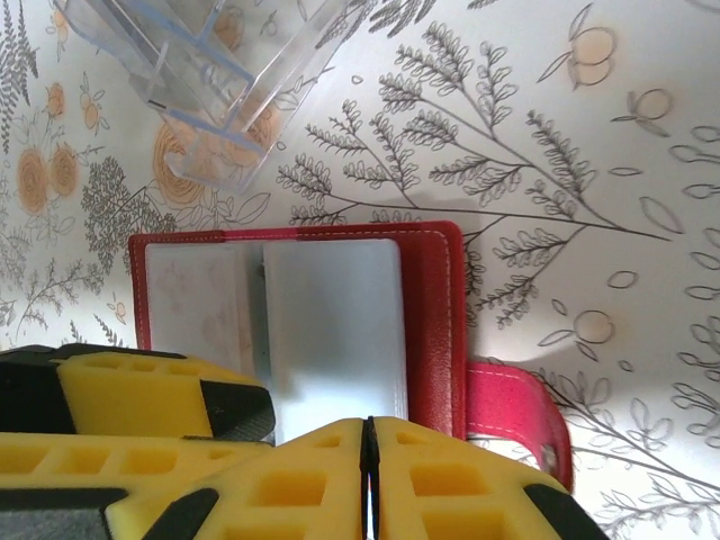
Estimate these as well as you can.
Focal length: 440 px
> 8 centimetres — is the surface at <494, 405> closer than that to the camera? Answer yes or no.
No.
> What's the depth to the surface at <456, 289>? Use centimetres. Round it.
13 centimetres.
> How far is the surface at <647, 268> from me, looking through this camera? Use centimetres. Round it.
10 centimetres.
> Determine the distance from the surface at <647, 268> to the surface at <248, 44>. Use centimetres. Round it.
15 centimetres.
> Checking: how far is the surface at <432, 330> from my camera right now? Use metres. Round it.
0.13 metres.
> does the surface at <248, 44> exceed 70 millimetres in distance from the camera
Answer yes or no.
Yes.
